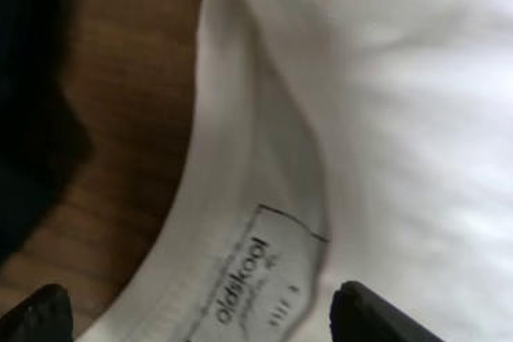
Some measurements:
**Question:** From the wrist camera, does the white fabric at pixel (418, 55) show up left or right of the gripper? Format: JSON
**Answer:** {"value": "right"}

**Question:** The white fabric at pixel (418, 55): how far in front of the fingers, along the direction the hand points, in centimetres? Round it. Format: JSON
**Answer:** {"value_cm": 10}

